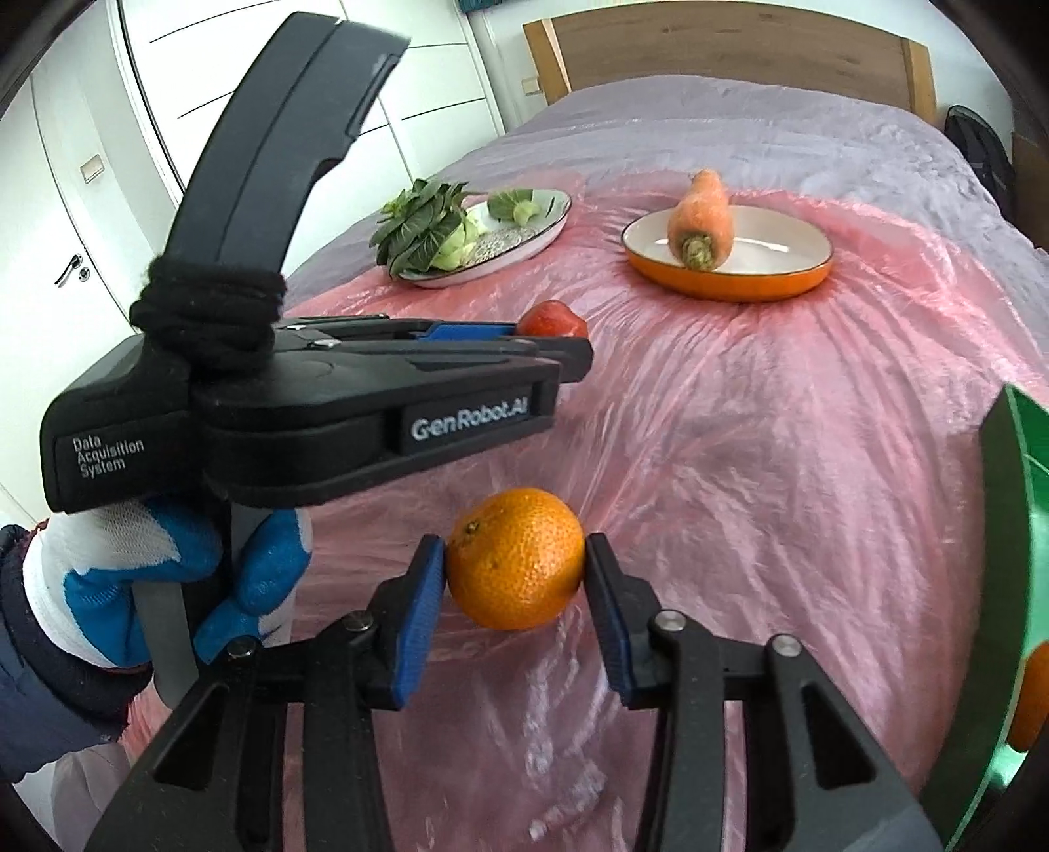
- If someone behind the camera can't find the orange @ (515,551), should I say check to the right or left of the carrot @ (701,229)? Answer in JSON.
- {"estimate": "left"}
- In image terms, which way, right or left, should the gripper shift to go from the orange @ (515,551) over to the carrot? Answer in JSON.
- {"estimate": "right"}
- If the orange-rimmed plate @ (781,255) must leave the photo by the nearest side, which way does it travel, left or right? Answer in JSON.
- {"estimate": "right"}
- Does hugging the right side of the frame give less or more clearance from the orange-rimmed plate @ (781,255) than hugging the left side? Answer in JSON.
- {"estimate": "less"}
- If rows were numbered upward starting from the bottom edge, which of the carrot or the orange @ (515,551) would be in a higher-numbered row? Answer in JSON.
- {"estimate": "the carrot"}
